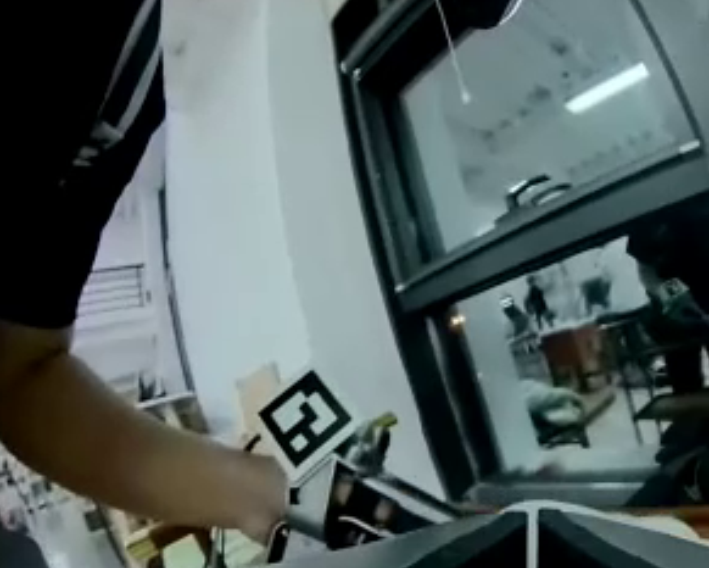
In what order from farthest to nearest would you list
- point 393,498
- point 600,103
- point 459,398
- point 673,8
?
point 459,398
point 600,103
point 673,8
point 393,498

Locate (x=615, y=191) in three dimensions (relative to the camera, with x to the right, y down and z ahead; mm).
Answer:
(433, -181, 527)

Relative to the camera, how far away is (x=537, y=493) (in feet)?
2.626

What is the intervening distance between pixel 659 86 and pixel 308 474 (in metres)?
0.725

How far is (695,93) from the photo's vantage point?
1.209ft

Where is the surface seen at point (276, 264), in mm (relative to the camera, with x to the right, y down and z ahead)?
(-213, -54, 1088)

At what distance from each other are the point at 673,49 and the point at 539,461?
113.6cm

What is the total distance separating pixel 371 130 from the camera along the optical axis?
1.193 m

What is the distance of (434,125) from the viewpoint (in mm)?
1152

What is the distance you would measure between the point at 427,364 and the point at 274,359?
19.08 inches

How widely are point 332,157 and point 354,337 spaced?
0.542 meters

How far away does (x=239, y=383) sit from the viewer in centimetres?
158.7

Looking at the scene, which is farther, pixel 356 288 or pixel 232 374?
pixel 232 374

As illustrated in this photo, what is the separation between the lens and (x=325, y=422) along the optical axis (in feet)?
0.812

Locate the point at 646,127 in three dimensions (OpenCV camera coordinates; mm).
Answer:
(557, -356, 573)

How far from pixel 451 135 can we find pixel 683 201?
30.20 inches

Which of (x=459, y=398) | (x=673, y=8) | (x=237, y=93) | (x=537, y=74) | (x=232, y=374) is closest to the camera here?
(x=673, y=8)

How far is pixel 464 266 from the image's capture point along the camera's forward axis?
0.864 m

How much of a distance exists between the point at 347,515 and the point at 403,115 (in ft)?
4.144

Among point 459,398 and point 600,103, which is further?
point 459,398

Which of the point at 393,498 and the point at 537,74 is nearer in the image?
the point at 393,498

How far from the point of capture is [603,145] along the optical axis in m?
0.671

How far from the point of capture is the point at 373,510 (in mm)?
229
